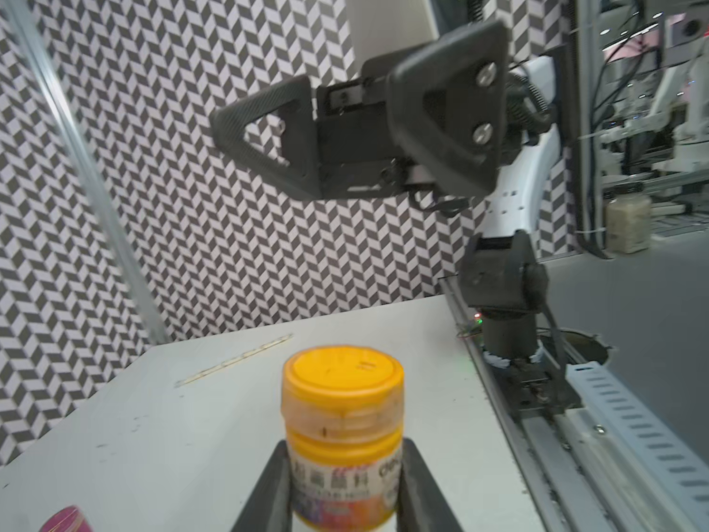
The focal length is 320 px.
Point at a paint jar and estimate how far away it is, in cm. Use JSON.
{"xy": [343, 396], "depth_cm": 7.1}
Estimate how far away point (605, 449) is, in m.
0.271
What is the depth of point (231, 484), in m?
0.341
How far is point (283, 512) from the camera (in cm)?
7.2
